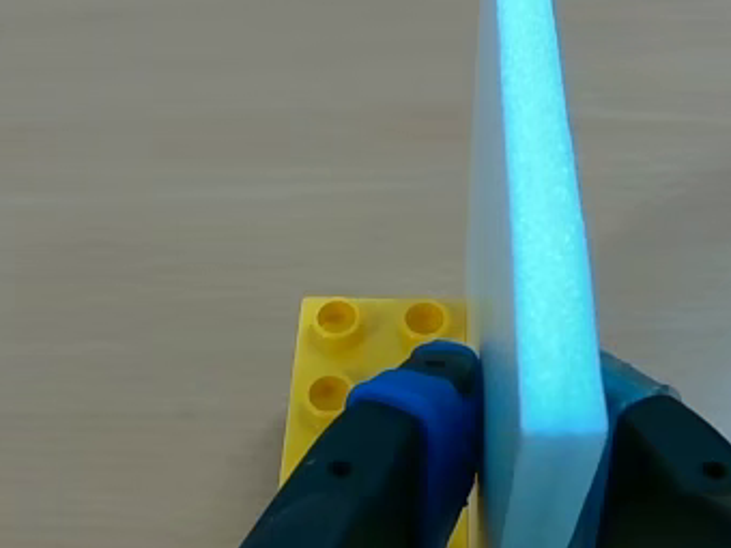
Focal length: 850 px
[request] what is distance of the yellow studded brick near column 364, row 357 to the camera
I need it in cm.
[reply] 16.3 cm.
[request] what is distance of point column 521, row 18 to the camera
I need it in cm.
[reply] 10.3 cm.
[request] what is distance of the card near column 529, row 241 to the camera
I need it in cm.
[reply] 8.4 cm.
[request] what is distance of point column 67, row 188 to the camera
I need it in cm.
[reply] 23.9 cm.
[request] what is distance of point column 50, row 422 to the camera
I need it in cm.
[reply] 19.5 cm.
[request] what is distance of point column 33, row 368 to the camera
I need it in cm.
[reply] 20.5 cm.
